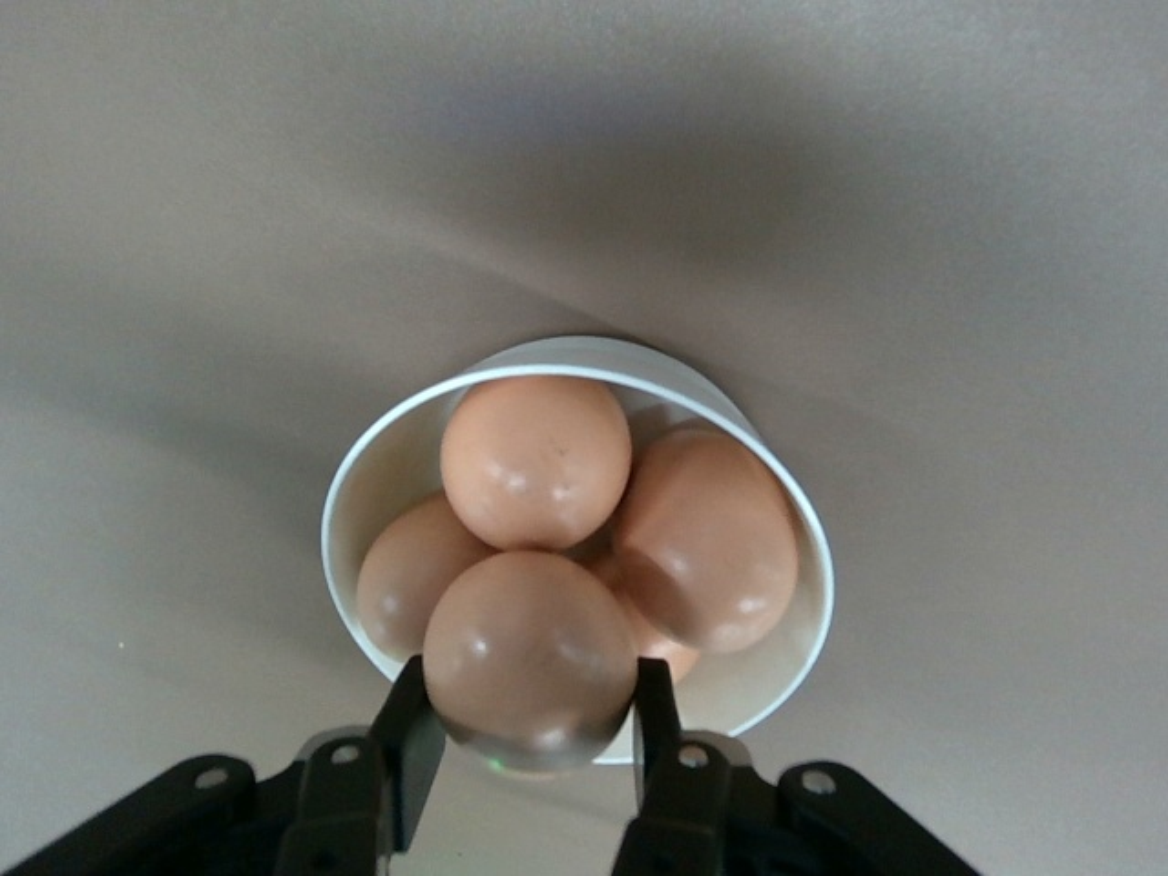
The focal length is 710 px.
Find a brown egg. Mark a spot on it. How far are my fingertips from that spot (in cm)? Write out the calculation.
Where the fingertips would meet: at (542, 698), depth ≈ 16.4 cm
Brown egg: at (531, 657), depth ≈ 13.1 cm
Forward = object depth − fingertip depth = 13.1 − 16.4 = -3.3 cm
Right of the fingertips ≈ 0.0 cm
Down from the fingertips ≈ -1.9 cm
Straight-line distance = √(forward² + right² + down²) = √((-3.3)² + 0.0² + (-1.9)²) = 3.8 cm
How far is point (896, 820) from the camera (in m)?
0.099
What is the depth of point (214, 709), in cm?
28.3
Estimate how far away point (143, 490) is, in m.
0.227
